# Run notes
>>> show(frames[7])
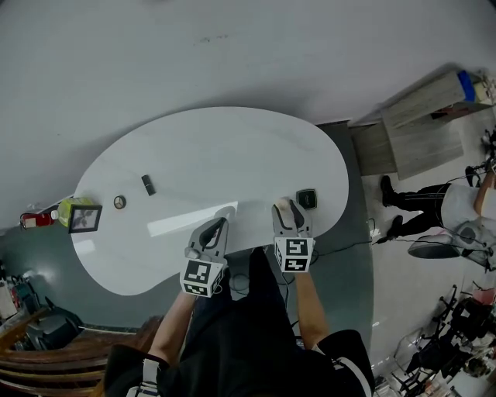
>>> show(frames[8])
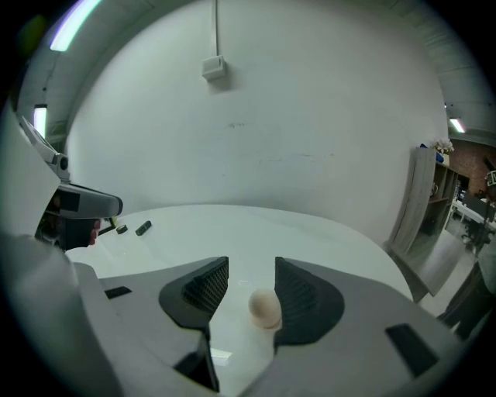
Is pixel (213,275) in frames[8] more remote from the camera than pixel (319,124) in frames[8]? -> no
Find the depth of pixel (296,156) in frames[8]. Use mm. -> 427mm
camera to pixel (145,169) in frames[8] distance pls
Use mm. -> 519mm
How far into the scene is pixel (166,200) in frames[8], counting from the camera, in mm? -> 562mm
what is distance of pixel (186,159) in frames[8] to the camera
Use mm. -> 478mm
